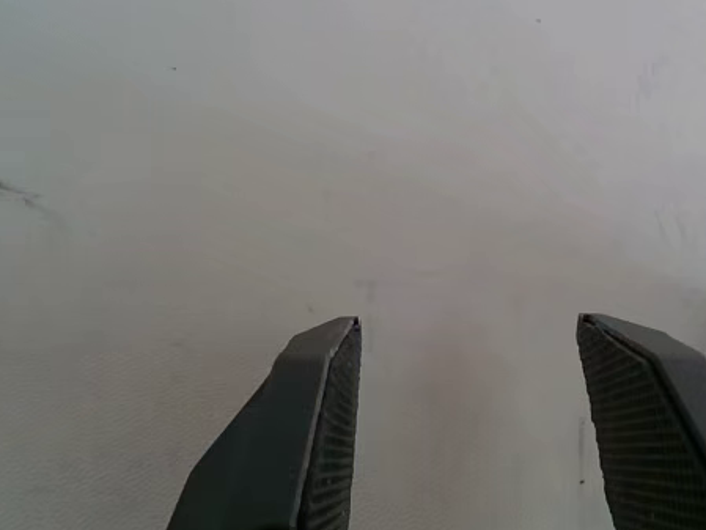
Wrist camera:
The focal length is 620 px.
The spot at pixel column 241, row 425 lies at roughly 7.0 centimetres from the camera.
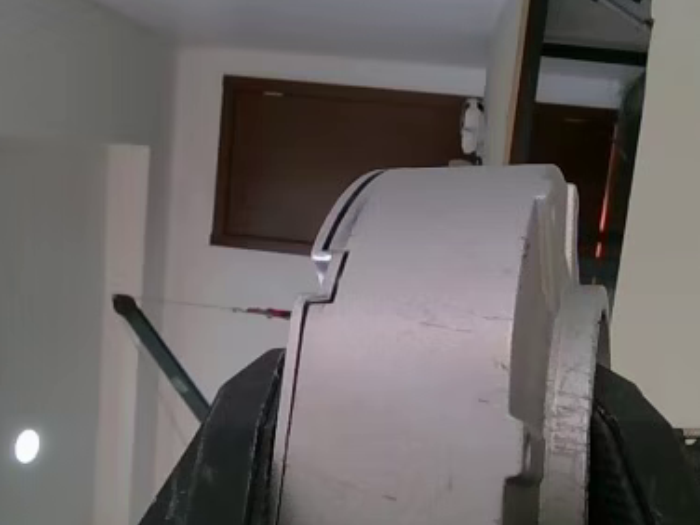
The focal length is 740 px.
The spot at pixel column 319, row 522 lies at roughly 7.2 centimetres from the camera.
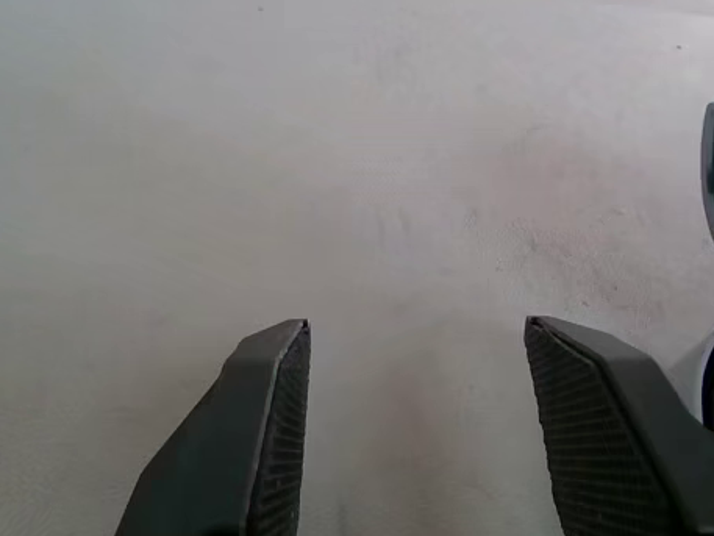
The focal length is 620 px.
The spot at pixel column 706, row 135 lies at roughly 11.9 centimetres from the camera.
